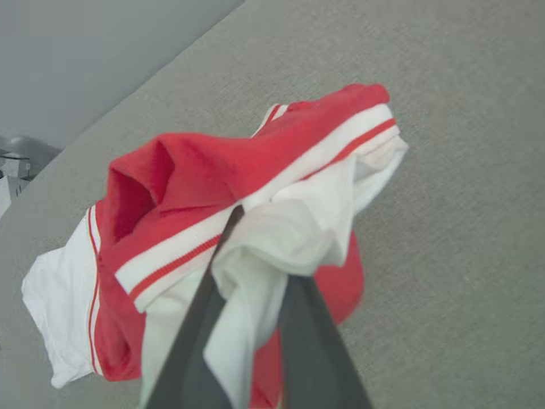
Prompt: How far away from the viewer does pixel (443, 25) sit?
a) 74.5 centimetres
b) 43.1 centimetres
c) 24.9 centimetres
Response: c) 24.9 centimetres

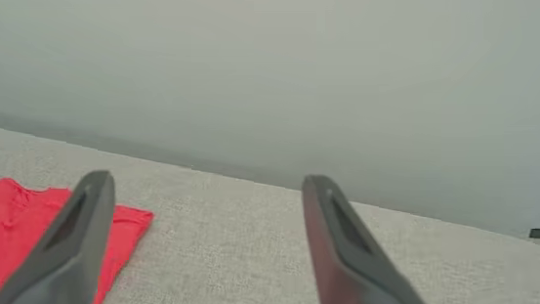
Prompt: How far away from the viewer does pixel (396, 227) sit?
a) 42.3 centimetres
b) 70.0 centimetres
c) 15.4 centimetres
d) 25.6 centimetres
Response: a) 42.3 centimetres

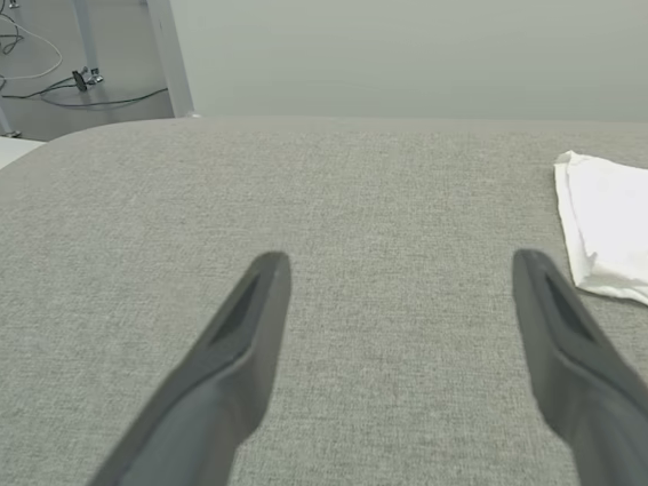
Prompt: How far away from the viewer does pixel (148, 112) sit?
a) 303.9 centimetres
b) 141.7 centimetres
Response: b) 141.7 centimetres

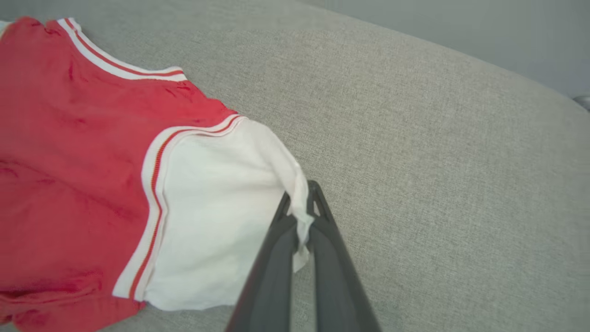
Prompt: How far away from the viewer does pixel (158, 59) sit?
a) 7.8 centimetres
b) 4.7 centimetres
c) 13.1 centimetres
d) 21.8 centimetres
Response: d) 21.8 centimetres

